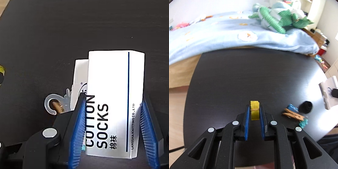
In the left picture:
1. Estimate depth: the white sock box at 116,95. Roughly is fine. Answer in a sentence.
Seen from the camera, the white sock box at 116,95 lies at a depth of 11 centimetres.
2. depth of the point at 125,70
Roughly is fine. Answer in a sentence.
The z-distance from the camera to the point at 125,70 is 11 centimetres.
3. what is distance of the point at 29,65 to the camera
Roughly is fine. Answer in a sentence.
From the lens, the point at 29,65 is about 31 centimetres away.
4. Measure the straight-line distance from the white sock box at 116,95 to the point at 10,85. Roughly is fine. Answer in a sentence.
The 3D distance between the white sock box at 116,95 and the point at 10,85 comes to 25 centimetres.
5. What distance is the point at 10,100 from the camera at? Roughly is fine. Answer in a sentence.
The point at 10,100 has a depth from the camera of 30 centimetres.
